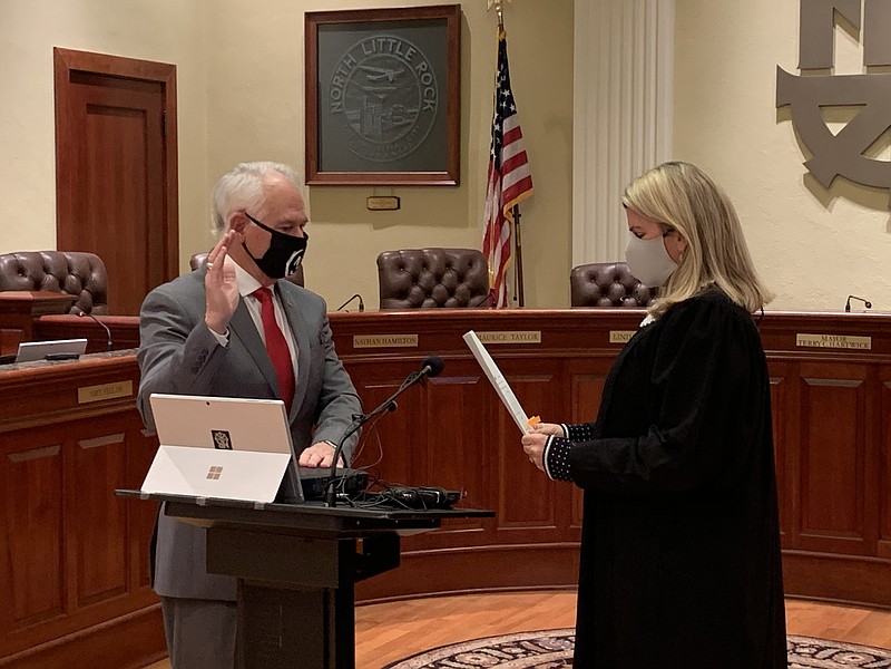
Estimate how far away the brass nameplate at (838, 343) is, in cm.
496.1
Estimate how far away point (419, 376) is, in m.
2.223
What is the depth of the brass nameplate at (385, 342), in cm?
501.2
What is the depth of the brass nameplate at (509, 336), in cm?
513.3
